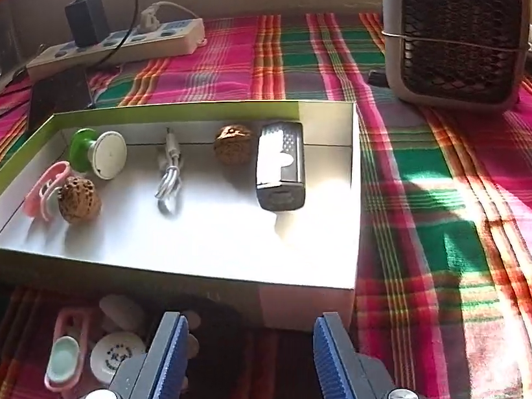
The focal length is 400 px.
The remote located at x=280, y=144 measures 27 mm across.
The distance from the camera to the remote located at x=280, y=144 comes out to 240 mm.
